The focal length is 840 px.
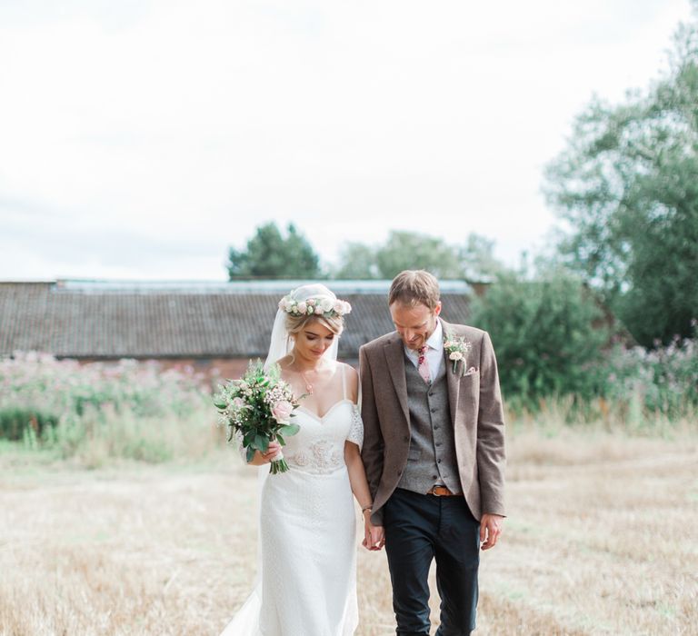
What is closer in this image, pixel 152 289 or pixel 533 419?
pixel 533 419

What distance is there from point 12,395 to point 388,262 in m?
45.0

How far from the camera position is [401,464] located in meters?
4.11

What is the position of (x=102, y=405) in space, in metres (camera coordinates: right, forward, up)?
(-4.60, 15.61, -1.64)

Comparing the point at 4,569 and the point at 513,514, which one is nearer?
the point at 4,569

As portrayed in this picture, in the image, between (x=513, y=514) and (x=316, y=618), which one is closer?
(x=316, y=618)

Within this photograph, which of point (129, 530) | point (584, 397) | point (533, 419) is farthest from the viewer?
point (584, 397)

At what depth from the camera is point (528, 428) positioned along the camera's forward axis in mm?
15258

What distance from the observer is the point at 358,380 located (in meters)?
4.63

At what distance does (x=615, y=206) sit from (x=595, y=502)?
2379cm

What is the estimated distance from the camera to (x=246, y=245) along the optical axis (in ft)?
193

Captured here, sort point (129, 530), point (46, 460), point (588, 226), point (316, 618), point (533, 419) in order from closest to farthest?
point (316, 618)
point (129, 530)
point (46, 460)
point (533, 419)
point (588, 226)

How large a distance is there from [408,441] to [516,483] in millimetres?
7869

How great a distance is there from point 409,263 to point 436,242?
4875 mm

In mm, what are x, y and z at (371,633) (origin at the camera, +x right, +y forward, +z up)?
(142, 5355, -2020)

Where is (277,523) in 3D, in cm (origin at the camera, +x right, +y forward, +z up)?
(-37, 433, -106)

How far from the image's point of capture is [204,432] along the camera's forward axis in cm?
1459

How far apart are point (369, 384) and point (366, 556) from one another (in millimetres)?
3664

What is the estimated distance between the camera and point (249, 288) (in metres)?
35.8

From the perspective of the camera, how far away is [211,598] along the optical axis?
6293mm

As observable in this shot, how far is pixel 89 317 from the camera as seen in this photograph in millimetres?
32469

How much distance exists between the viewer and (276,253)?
5759 centimetres

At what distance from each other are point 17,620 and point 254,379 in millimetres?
2696
